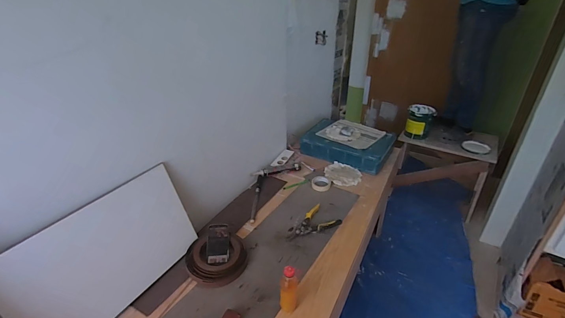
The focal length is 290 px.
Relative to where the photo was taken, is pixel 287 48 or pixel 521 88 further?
pixel 521 88

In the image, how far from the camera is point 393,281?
1692mm

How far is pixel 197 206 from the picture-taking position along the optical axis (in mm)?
1190

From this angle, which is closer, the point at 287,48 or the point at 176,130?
the point at 176,130

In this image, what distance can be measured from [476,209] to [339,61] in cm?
143.4

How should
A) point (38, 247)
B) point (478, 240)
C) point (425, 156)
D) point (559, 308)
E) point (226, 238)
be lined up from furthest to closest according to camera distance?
1. point (425, 156)
2. point (478, 240)
3. point (559, 308)
4. point (226, 238)
5. point (38, 247)

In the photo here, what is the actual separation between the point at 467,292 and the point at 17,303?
1947 mm

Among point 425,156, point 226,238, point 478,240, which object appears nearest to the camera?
point 226,238

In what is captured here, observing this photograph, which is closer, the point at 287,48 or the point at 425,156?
the point at 287,48

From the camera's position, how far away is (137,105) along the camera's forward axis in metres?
0.993

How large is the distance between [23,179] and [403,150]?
7.117ft

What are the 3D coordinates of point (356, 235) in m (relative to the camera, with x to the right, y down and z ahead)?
(0.303, 0.312, 1.206)

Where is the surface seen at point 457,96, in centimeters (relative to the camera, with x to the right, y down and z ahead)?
(121.9, -43.2, 205.0)

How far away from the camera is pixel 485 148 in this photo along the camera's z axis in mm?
2005

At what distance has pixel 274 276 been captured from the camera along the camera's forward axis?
102.3cm

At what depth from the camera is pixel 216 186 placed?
1.274 m

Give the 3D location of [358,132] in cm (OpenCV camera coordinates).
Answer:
(43.9, -15.5, 171.1)

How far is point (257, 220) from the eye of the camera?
49.69 inches

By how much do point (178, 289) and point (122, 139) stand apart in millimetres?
534

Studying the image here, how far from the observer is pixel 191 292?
3.186 ft

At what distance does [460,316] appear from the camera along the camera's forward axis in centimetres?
151.9

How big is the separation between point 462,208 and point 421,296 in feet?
2.913

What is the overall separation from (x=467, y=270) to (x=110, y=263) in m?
1.858
